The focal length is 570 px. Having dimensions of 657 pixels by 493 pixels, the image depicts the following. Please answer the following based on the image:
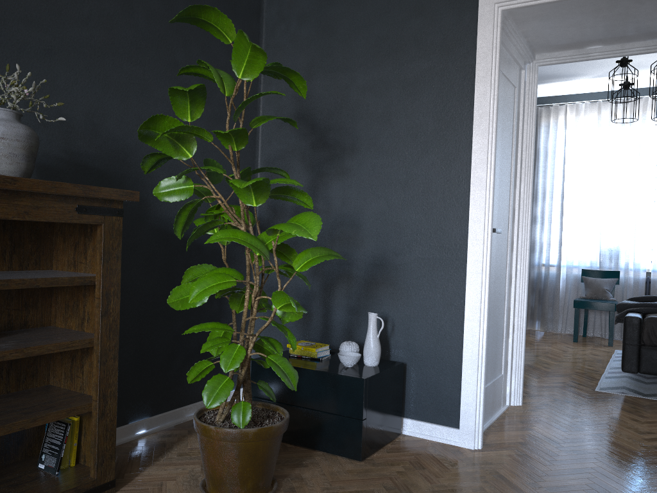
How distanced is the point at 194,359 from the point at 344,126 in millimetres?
1555

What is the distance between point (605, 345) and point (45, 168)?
5.77m

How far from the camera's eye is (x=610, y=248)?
6650 mm

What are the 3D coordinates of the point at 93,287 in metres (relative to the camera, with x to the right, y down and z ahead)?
(-0.91, 0.12, 2.21)

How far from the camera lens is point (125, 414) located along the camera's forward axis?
2755 millimetres

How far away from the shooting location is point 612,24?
3048mm

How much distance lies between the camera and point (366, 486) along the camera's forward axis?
235 centimetres

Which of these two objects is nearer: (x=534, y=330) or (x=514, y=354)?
(x=514, y=354)

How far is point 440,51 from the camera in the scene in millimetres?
2950

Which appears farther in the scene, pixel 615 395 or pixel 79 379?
pixel 615 395

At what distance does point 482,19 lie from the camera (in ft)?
9.19

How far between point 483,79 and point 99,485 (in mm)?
2460

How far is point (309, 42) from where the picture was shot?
3.36 m

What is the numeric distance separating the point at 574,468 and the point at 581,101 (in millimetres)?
5359

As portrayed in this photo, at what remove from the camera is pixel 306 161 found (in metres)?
3.37

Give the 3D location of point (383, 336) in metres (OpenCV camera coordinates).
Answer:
(0.30, 0.44, 3.12)

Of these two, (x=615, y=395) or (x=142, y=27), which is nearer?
(x=142, y=27)

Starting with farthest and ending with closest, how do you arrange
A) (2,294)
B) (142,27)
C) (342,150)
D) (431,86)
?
(342,150) → (431,86) → (142,27) → (2,294)

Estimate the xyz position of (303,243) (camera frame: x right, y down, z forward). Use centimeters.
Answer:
(-15, -7, 338)

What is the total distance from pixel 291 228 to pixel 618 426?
257cm

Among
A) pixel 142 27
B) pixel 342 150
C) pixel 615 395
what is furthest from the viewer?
pixel 615 395

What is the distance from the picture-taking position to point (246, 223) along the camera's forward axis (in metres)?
2.28

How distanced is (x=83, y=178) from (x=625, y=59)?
4.42 metres
